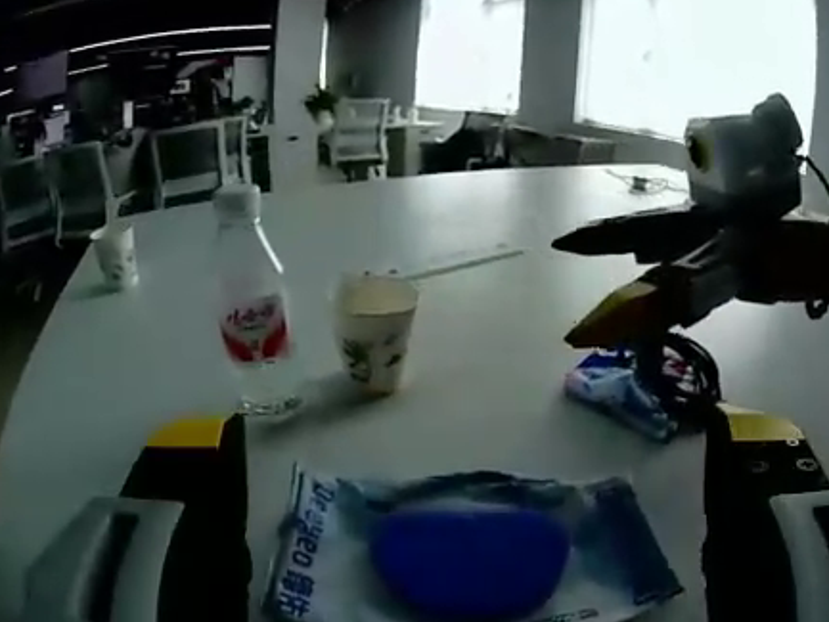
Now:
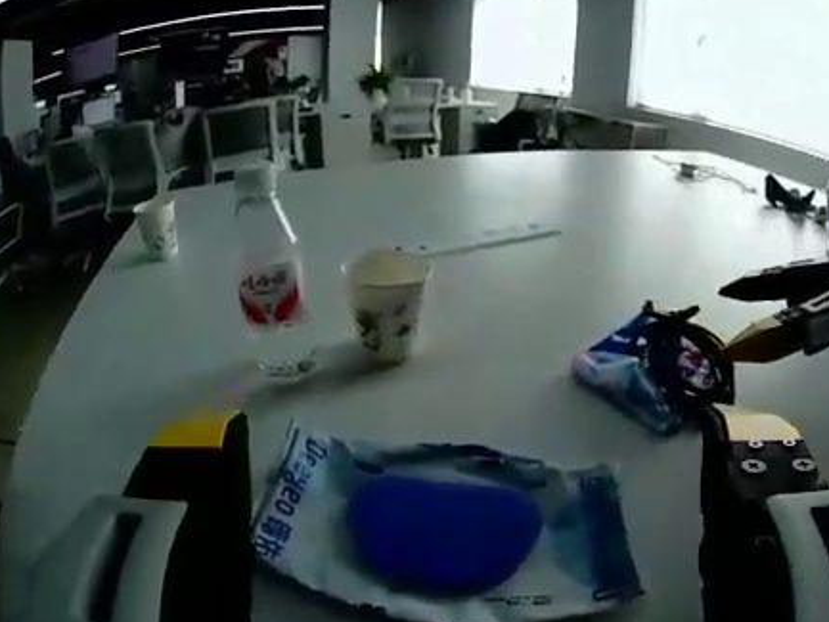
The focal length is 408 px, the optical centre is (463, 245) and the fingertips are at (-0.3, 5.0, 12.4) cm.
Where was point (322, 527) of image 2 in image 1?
[345, 574]
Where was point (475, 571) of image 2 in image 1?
[514, 597]
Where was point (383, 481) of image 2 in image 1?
[400, 518]
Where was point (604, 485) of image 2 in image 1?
[620, 494]
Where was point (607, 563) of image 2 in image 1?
[640, 569]
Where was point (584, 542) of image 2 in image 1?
[612, 553]
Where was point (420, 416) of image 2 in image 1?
[421, 447]
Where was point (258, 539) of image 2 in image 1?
[281, 596]
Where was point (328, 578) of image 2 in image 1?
out of view
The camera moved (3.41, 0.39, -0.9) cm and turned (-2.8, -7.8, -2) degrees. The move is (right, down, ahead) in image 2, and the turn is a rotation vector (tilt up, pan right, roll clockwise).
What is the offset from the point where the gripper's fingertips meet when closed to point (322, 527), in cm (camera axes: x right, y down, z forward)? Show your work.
Same point in image 1: (345, 574)
Lens distortion: noticeable, but triangulation still works here
With the camera's turn undone = (345, 574) rotated by (2.8, 7.8, 2) degrees = (396, 530)
Shift in x = 396 - 322 = 74 px
Pixels from centre = 396 - 463 = -67 px
Depth = (focal length * move right - pixels from centre * move ahead) / shift = (408 * 3.41 - (-67) * (-0.9)) / 74 = (1391.28 - 60.3) / 74 = 1330.98 / 74 = 18.0 cm
Right of the camera: about -8.0 cm
Down from the camera: about 16.0 cm
From the fingertips = (right, down, depth) - fingertips = (-8.0, 16.0, 18.0) - (-0.3, 5.0, 12.4) = (-7.7, 11.0, 5.6) cm
Would closing now pinch that exact spot? no
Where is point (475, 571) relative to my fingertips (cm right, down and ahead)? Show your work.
Same point in image 1: (514, 597)
Lens distortion: too large to triangulate
Depth: about 16.0 cm
Right of the camera: about 0.6 cm
Down from the camera: about 16.8 cm
From the fingertips = (right, down, depth) - fingertips = (0.6, 16.8, 16.0) - (-0.3, 5.0, 12.4) = (0.9, 11.8, 3.6) cm
Would closing now pinch that exact spot? no
